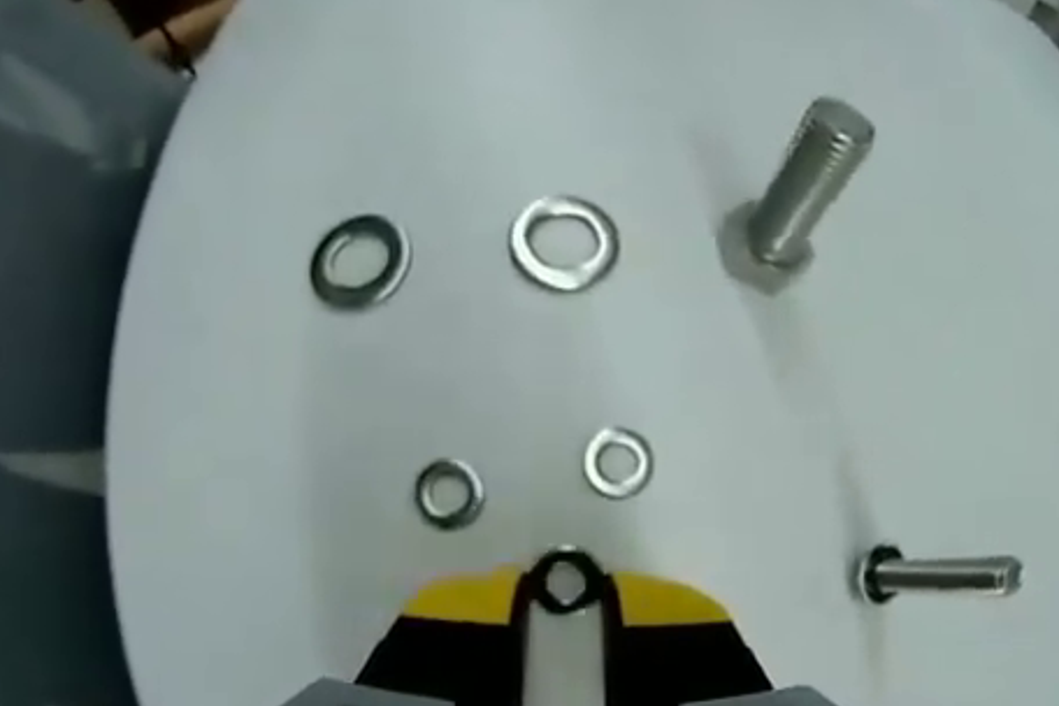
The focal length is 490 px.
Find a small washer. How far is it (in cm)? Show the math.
Location: (567, 279)
Edge pixels: (515, 219), (609, 266)
Size in pixels = √((609 - 515)² + (266 - 219)²) = 105 px
Physical size ≈ 3.4 cm
Distance from the camera = focal length × physical size / size in pixels = 490 × 3.4 / 105 = 15.9 cm
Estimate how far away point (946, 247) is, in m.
0.160
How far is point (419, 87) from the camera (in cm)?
18.4
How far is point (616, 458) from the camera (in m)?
0.131
